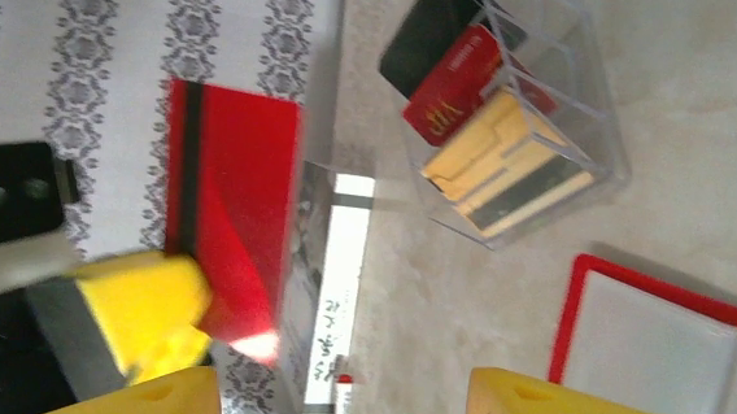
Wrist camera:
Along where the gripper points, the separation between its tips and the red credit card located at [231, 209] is 8 cm.
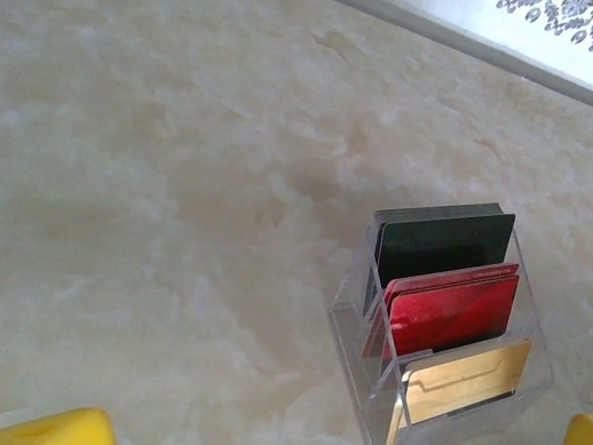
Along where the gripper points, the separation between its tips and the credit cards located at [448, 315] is 14 cm.
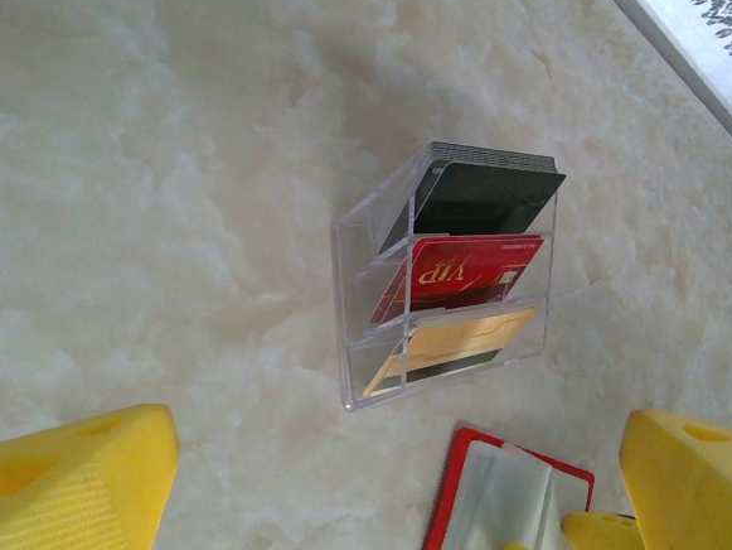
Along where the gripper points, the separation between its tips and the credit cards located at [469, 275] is 15 cm.
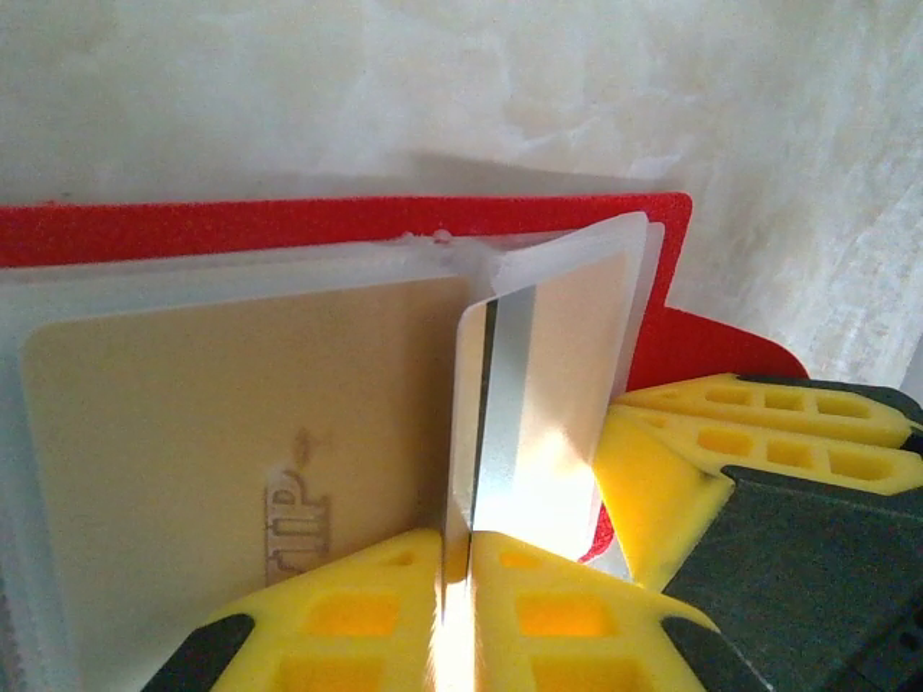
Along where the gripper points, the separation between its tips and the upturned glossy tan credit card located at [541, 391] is 2 cm.
